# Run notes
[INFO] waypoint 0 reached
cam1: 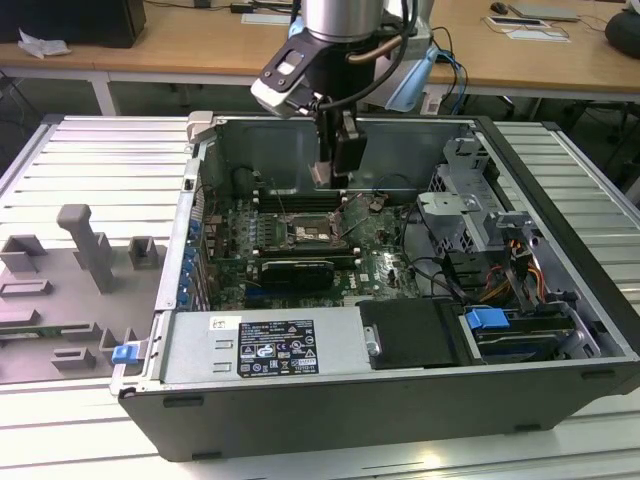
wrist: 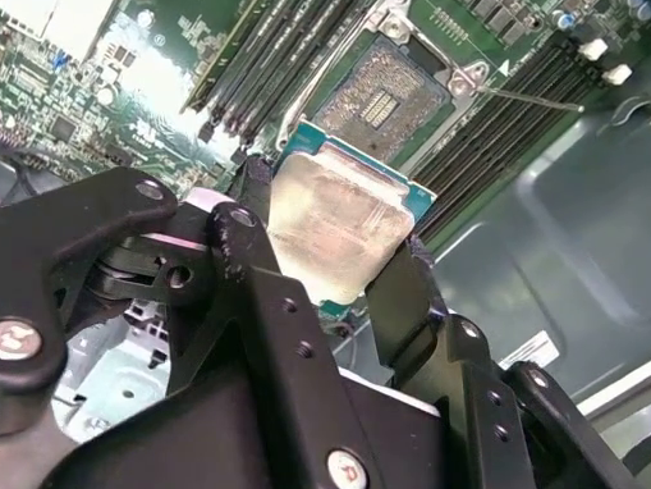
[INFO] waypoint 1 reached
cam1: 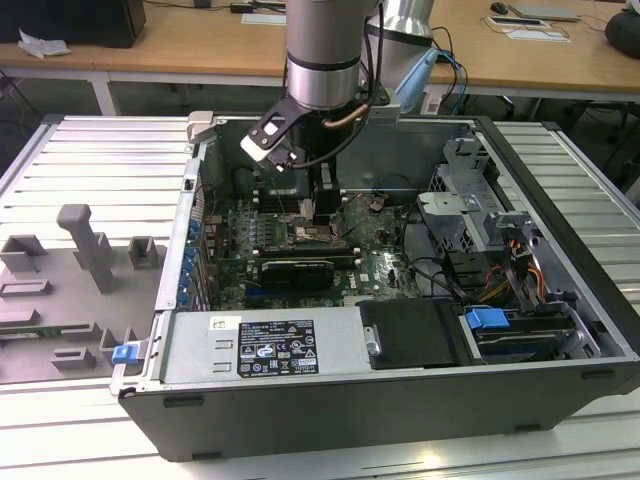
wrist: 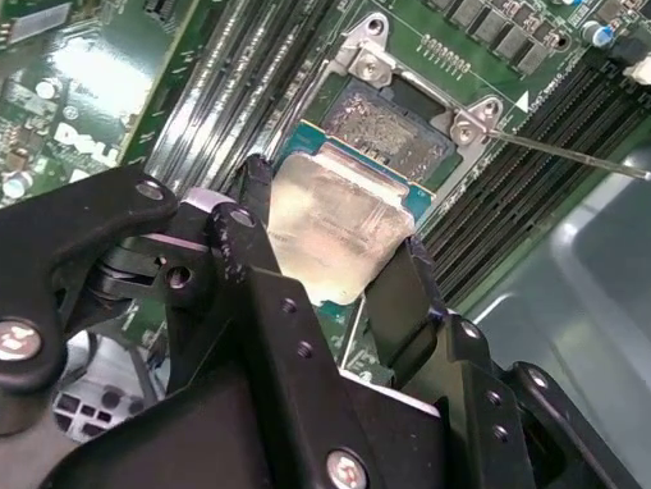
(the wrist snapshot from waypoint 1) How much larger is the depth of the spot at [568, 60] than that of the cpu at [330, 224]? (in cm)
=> 5.0 cm
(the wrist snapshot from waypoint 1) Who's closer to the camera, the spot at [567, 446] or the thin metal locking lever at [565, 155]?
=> the spot at [567, 446]
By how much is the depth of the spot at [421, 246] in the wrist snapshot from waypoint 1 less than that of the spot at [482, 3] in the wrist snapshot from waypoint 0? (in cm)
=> 9.3 cm
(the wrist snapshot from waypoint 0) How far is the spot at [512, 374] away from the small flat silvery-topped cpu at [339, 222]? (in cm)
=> 5.9 cm
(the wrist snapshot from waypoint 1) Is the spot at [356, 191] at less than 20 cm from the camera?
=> yes
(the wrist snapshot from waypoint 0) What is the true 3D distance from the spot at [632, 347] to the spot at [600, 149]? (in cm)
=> 12.0 cm
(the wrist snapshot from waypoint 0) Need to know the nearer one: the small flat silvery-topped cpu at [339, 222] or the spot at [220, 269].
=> the spot at [220, 269]
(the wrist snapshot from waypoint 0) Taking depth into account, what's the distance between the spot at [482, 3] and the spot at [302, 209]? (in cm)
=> 16.7 cm
